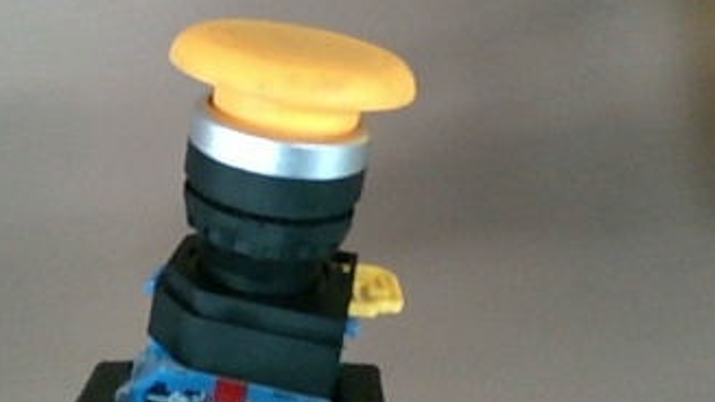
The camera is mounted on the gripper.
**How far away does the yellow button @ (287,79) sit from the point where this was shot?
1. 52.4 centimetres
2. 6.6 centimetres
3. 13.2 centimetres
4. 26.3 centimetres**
3

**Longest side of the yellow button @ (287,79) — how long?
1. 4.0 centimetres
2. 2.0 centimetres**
1

